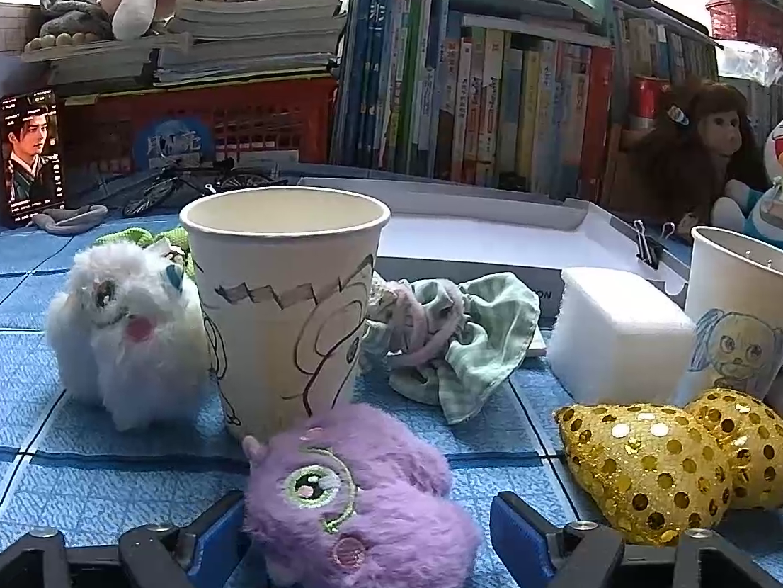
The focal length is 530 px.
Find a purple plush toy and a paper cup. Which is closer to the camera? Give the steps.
Purple plush toy: at (350, 515), depth ≈ 13.2 cm
Paper cup: at (282, 259), depth ≈ 15.7 cm
Comparison: 13.2 < 15.7
Closer to the camera: purple plush toy
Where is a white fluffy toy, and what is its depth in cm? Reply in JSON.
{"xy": [125, 333], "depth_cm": 18.6}
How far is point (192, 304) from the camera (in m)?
0.195
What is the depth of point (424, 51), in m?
0.562
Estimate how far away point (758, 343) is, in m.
0.204
